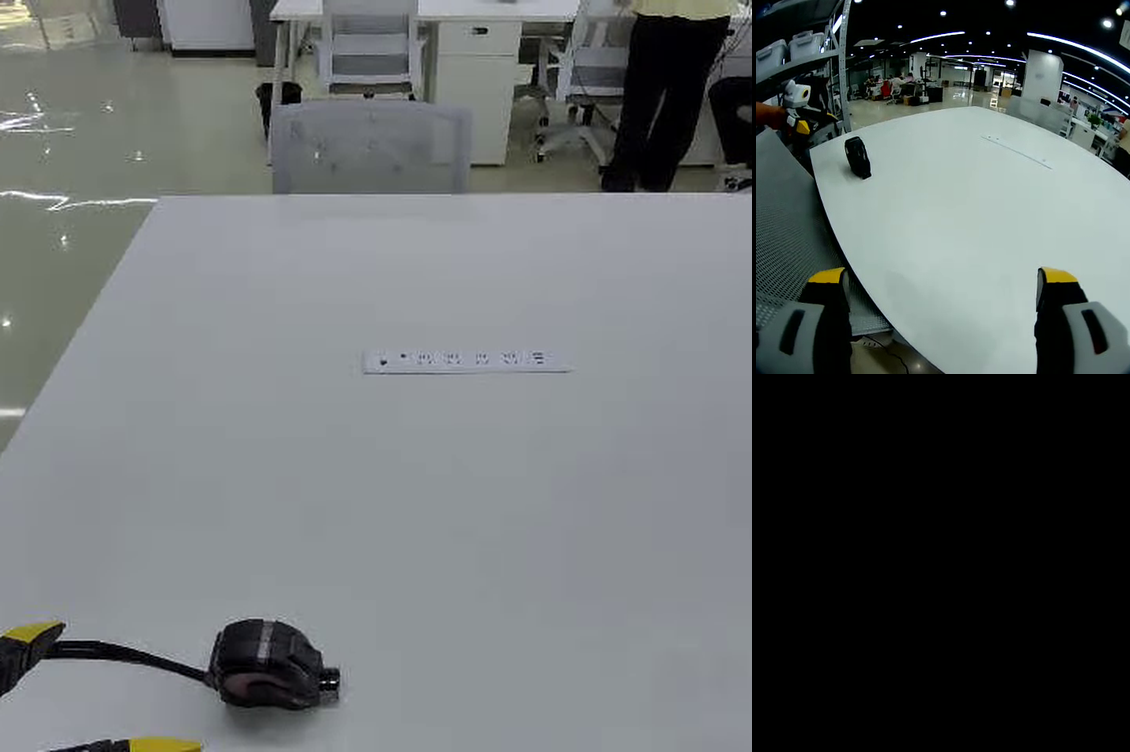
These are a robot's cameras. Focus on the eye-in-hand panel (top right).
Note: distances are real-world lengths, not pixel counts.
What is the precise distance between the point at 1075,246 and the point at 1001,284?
186 mm

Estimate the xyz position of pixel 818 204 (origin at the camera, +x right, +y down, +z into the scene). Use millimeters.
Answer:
(-299, 39, 317)

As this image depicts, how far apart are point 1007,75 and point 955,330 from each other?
683.3 centimetres

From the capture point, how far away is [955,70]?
5.23 m

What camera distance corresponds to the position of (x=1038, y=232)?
0.27 m

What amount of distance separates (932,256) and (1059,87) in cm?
575.5

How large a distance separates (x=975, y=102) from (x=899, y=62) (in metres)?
3.62

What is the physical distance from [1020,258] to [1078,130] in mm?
2834

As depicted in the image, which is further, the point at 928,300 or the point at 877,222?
the point at 877,222

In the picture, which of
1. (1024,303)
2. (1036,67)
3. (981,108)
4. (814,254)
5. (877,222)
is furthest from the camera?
(1036,67)

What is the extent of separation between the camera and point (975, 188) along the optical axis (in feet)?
1.18

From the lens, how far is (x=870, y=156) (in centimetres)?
46.2

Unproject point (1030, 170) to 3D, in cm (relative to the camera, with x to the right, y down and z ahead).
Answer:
(25.9, -5.1, 44.5)

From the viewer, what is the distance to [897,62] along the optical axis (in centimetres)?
501.4

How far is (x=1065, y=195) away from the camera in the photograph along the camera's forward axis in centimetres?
36.3

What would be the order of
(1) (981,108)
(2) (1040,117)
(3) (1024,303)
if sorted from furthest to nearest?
(1) (981,108)
(2) (1040,117)
(3) (1024,303)

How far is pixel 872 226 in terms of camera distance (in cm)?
26.4

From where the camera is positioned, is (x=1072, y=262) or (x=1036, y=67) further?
(x=1036, y=67)

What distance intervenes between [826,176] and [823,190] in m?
0.07

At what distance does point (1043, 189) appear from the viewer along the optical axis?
0.37 metres

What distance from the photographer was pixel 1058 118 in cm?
84.0

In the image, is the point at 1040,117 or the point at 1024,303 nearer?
the point at 1024,303

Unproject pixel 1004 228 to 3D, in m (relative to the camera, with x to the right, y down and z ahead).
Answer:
(0.109, 0.073, 0.274)
